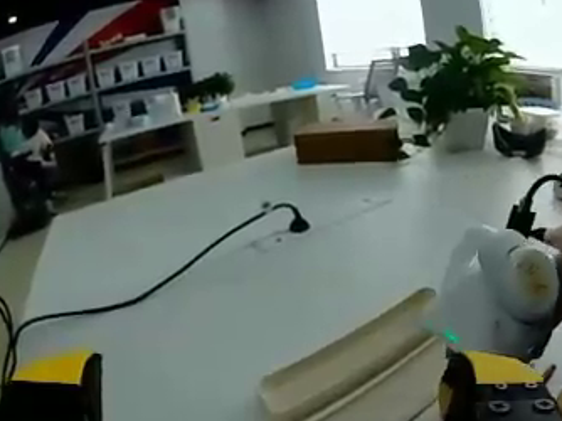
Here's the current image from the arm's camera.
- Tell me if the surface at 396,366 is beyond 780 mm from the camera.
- No.
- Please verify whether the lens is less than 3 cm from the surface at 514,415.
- No.
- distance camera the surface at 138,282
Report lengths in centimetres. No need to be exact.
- 57 cm.
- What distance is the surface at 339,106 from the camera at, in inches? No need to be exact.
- 127 in.
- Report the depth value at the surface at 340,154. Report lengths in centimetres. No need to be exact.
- 101 cm.
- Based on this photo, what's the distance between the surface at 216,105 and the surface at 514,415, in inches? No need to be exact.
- 137 in.
